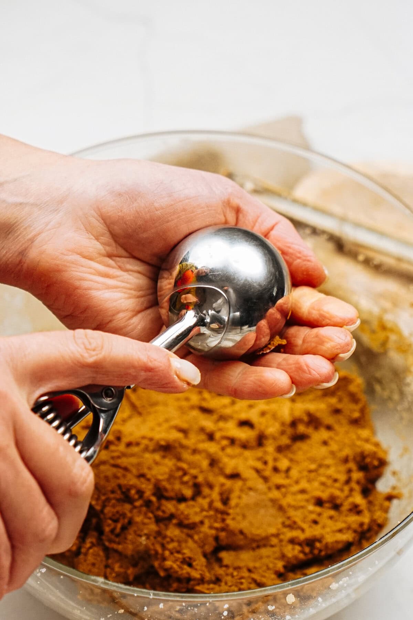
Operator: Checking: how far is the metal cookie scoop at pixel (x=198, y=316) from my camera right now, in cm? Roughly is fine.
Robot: Somewhere near 33 centimeters.
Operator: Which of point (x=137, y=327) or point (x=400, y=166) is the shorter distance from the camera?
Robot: Point (x=137, y=327) is closer to the camera.
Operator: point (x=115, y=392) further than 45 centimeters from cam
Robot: no
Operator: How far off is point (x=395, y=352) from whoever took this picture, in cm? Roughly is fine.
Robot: Close to 40 centimeters.
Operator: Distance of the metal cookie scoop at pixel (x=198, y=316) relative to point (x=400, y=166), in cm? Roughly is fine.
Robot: 20 centimeters
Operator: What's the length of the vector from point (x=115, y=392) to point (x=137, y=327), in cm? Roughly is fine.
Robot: Around 8 centimeters, point to point.
